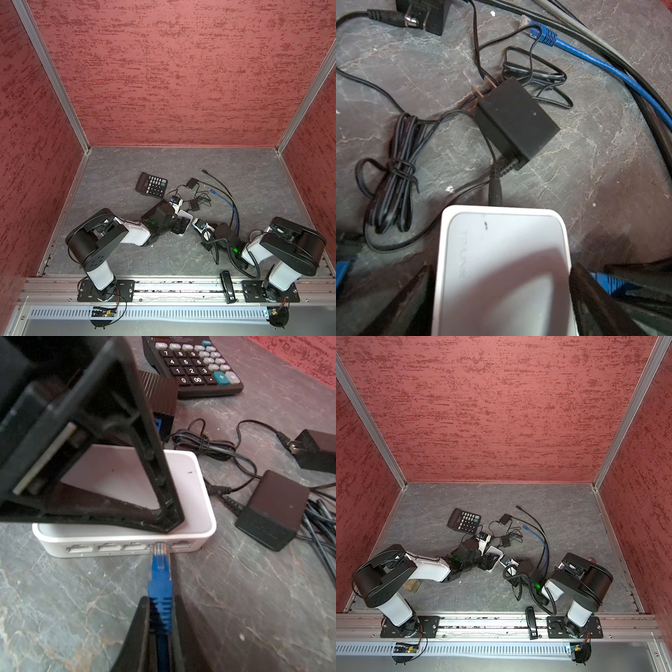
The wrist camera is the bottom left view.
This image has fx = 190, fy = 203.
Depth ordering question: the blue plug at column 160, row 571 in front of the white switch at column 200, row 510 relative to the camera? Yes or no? yes
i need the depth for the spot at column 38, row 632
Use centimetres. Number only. 9.0
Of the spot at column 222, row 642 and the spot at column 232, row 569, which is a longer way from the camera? spot at column 232, row 569
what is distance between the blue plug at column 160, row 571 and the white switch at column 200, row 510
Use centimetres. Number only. 4.4
